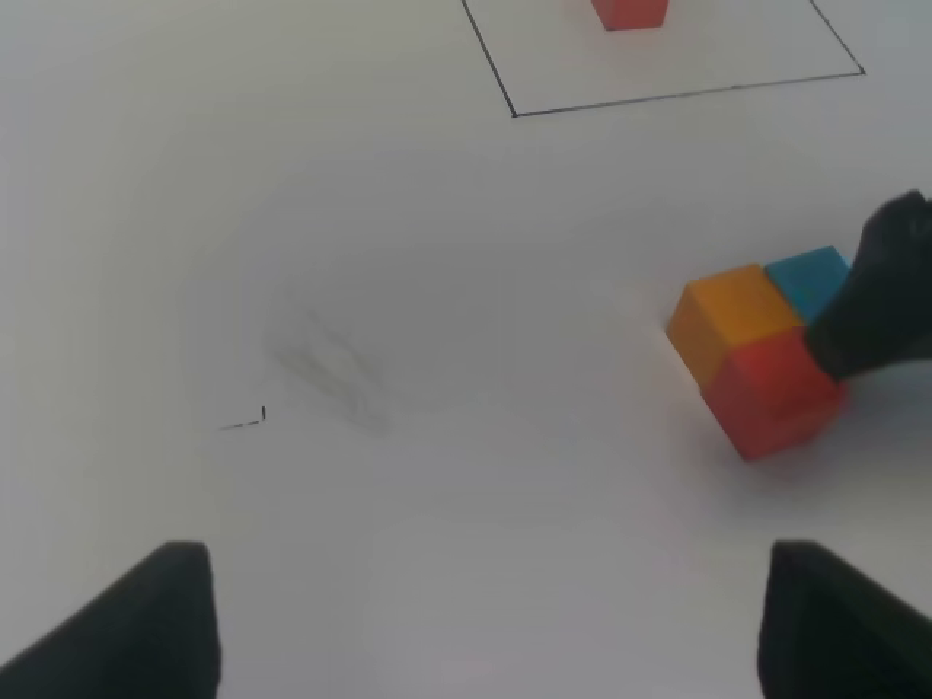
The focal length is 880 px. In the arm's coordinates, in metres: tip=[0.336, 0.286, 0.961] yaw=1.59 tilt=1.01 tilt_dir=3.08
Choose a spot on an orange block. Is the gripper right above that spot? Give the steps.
Orange block: pixel (736, 312)
Spot straight below the gripper: below the image
Gap right in the image ≈ 0.136 m
Gap up in the image ≈ 0.189 m
Image right, in the arm's axes = (cos(yaw), sin(yaw)) = (cos(1.59), sin(1.59)) = (-0.019, 1.000)
Image up, in the arm's axes = (-sin(yaw), cos(yaw)) = (-1.000, -0.019)
Move = gap right × image right + gap up × image up = 0.136 × (-0.019, 1.000) + 0.189 × (-1.000, -0.019) = (-0.192, 0.132) m
Target = tip + move = (0.336, 0.286) + (-0.192, 0.132) = (0.144, 0.418) m
Length of the move = √((-0.192)² + 0.132²) = 0.233 m
Lined up (within 0.02 m)? 0.233 ≥ 0.02, so no
